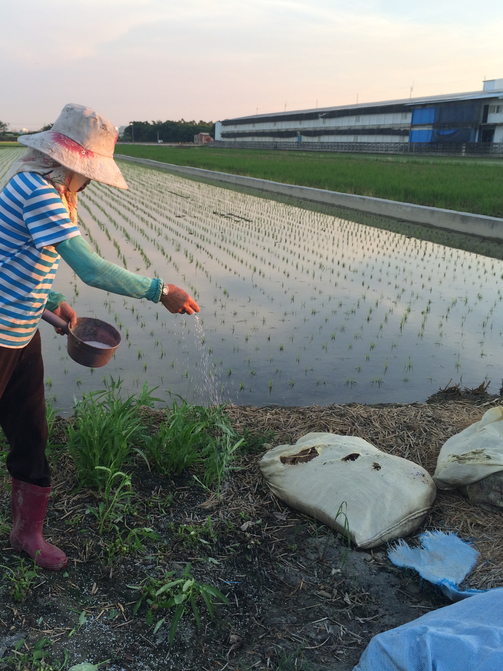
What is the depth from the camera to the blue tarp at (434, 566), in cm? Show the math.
Edge pixels: (400, 540), (483, 591)
Physical size across the view ≈ 33.4 cm
Apparent size = √((483 − 400)² + (591 − 540)²) = 97 px
Focal length ≈ 630 px
Distance from the camera = focal length × physical size ÷ apparent size = 630 × 33.4 ÷ 97 = 216.9 cm
